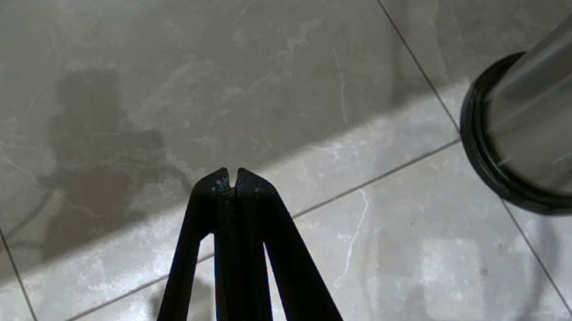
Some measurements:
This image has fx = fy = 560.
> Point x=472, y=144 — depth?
80.3 cm
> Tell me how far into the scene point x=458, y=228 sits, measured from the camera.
77.1 cm
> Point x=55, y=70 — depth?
74.7 cm
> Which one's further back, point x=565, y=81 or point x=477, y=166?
point x=477, y=166
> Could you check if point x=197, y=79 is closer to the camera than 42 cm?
no
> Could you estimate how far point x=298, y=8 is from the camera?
85.1 cm
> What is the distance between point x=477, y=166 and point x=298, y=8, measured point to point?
33.2 cm
